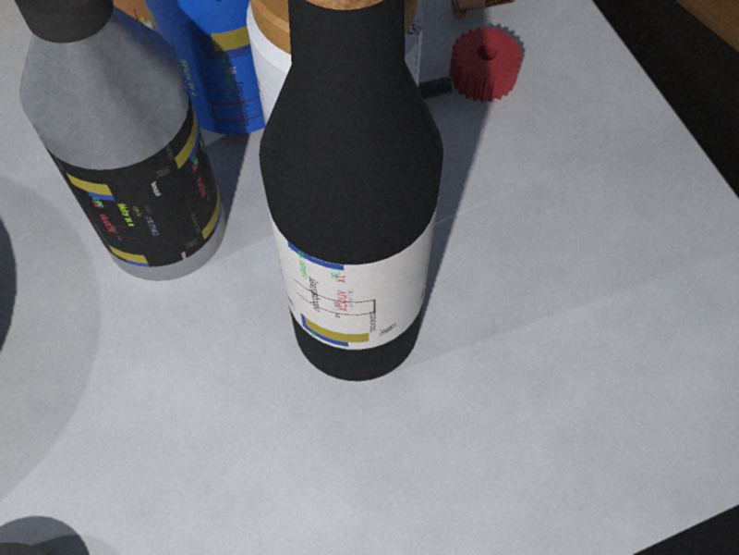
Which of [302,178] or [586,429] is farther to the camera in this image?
[586,429]

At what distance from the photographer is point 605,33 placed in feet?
1.535

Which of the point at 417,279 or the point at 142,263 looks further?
the point at 142,263

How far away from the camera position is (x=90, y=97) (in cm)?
28.6

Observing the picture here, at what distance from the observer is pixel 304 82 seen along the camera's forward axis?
0.713ft

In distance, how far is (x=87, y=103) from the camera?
0.942 feet

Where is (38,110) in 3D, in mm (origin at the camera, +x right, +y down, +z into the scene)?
(-121, -61, 295)

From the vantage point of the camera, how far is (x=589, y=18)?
0.473 meters

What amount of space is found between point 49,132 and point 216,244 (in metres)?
0.117

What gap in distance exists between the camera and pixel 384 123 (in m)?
0.226

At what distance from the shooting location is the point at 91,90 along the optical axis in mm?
285

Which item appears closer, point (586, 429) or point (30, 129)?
point (586, 429)

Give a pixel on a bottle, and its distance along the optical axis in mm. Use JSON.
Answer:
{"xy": [122, 134], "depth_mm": 296}

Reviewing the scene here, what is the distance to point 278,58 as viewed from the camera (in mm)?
289

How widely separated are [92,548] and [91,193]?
0.148 m

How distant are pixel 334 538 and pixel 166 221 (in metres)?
0.154

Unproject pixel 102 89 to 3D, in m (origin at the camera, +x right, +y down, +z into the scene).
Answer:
(-0.094, -0.067, 0.286)

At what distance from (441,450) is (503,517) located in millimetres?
39
